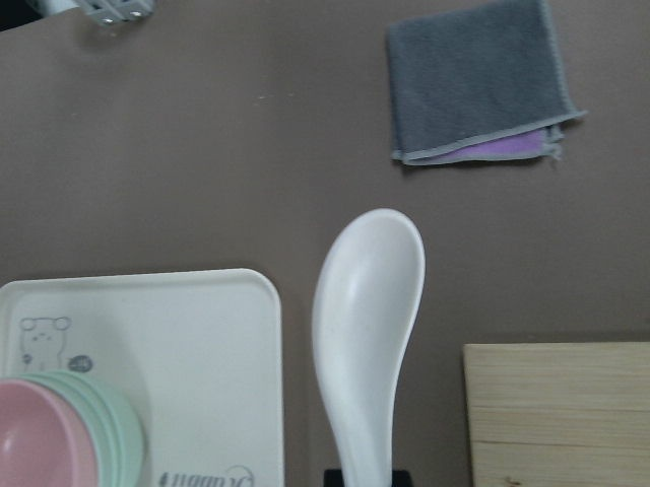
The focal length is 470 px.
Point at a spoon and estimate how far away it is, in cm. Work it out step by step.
Location: (369, 289)
Endpoints: (313, 339), (403, 353)
Apparent size = √((403 − 313)² + (353 − 339)²) = 91 px
True size ≈ 3.2 cm
Depth = focal length × true size / apparent size = 470 × 3.2 / 91 = 16.5 cm
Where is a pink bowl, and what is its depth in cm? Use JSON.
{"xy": [46, 443], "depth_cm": 36.1}
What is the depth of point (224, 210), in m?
0.416
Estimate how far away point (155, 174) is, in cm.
44.3
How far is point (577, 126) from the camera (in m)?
0.345
